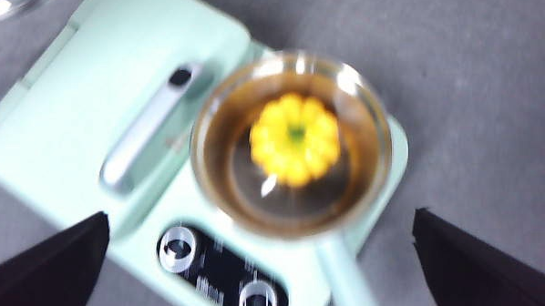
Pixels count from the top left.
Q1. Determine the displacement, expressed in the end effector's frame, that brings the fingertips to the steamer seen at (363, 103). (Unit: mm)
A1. 77mm to the right, 25mm down, 193mm forward

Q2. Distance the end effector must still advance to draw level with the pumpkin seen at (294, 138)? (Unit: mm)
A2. roughly 218mm

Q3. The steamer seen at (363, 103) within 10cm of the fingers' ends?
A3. no

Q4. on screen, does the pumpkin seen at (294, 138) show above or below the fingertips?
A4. above

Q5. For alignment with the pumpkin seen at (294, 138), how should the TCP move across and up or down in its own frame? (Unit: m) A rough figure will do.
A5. 0.03m to the right, 0.07m down

